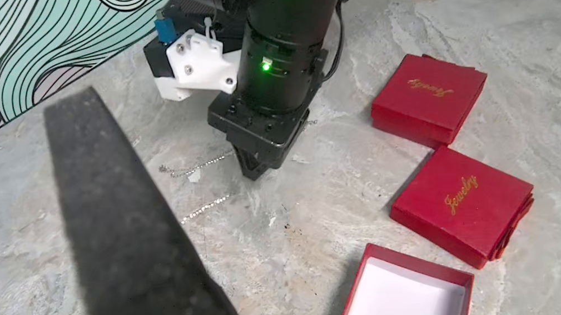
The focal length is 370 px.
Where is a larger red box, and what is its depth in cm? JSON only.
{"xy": [462, 203], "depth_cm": 32.4}
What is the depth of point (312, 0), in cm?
23.4
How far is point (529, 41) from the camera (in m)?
0.445
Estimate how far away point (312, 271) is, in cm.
34.0
